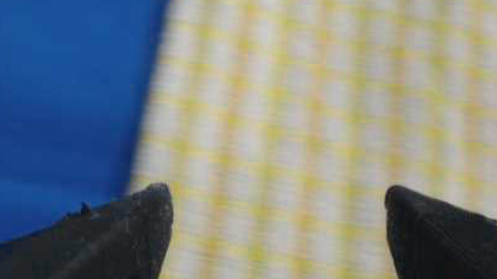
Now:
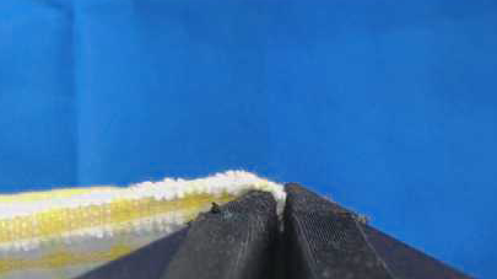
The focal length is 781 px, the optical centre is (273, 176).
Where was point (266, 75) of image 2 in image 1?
out of view
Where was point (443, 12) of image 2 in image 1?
out of view
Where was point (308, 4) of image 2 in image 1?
out of view
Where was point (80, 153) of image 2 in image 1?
out of view
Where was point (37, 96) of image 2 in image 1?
out of view
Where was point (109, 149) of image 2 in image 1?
out of view
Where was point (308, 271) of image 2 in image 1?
on the gripper
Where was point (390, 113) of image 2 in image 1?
out of view
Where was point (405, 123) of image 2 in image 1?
out of view
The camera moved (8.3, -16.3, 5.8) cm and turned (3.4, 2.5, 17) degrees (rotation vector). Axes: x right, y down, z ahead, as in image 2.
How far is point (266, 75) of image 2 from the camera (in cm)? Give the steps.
Same point in image 1: out of view, so can't triangulate
Depth ≈ 29.6 cm
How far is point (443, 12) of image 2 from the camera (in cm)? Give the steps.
Same point in image 1: out of view, so can't triangulate
Depth ≈ 31.7 cm
